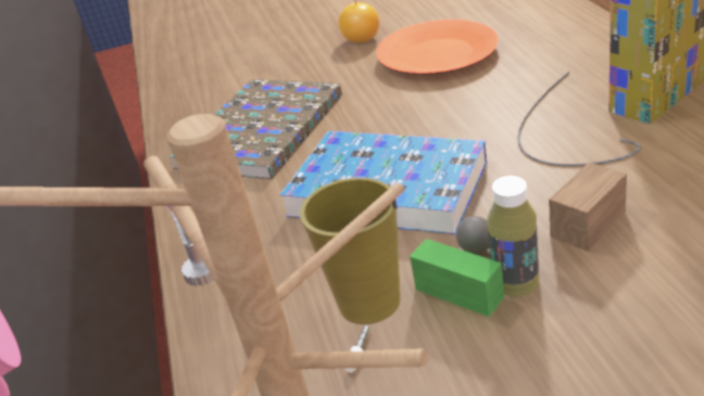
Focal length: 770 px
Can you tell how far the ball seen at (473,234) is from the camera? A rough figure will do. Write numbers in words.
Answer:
seventy-seven centimetres
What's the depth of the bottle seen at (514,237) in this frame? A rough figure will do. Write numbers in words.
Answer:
sixty-nine centimetres
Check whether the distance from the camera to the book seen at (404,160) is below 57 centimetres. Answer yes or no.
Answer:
no
